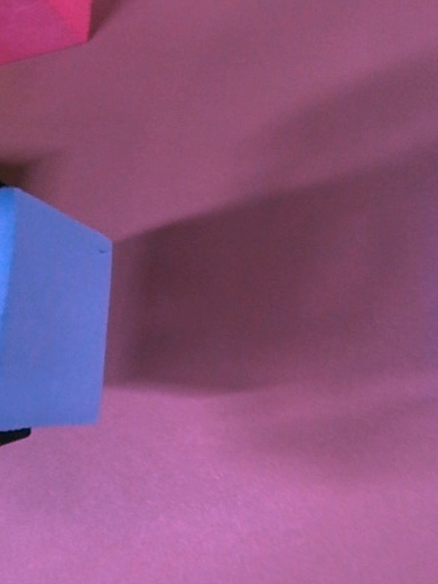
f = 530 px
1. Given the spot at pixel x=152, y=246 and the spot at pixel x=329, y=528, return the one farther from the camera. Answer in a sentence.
It's the spot at pixel x=152, y=246.
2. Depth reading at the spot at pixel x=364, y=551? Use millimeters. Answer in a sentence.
It's 175 mm away.
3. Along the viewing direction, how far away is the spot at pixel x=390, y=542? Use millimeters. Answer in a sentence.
That's 174 mm.
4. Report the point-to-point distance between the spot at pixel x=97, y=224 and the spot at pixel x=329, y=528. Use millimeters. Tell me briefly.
~161 mm
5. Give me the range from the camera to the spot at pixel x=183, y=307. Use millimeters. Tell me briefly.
220 mm or so.
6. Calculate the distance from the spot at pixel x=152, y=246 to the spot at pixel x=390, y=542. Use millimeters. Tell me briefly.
About 148 mm, straight-line.
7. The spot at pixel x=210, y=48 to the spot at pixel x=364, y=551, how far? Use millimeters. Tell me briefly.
Estimated: 212 mm.
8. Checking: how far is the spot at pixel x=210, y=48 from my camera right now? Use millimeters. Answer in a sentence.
It's roughly 242 mm from the lens.
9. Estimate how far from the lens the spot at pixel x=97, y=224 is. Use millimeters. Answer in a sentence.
I'd estimate 244 mm.
